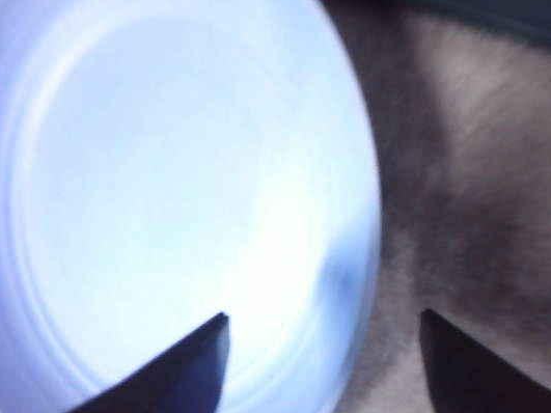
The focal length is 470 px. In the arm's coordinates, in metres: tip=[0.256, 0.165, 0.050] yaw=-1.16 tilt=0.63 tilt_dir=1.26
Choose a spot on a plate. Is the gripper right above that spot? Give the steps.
Plate: pixel (182, 162)
Going straight down, the gripper lands at: (357, 313)
Offset right in the picture: about -0.071 m
Offset up in the picture: about 0.050 m
Picture right, in the arm's axes = (cos(yaw), sin(yaw)) = (cos(-1.16), sin(-1.16)) = (0.399, -0.917)
Picture up, in the arm's axes = (-sin(yaw), cos(yaw)) = (0.917, 0.399)
Move = offset right * picture right + offset up * picture up = -0.071 * (0.399, -0.917) + 0.050 * (0.917, 0.399) = (0.018, 0.085) m
New position = tip + move = (0.256, 0.165) + (0.018, 0.085) = (0.274, 0.250) m
Length of the move = sqrt(0.018^2 + 0.085^2) = 0.087 m
Lined up (within 0.02 m)? 0.087 >= 0.02, so no
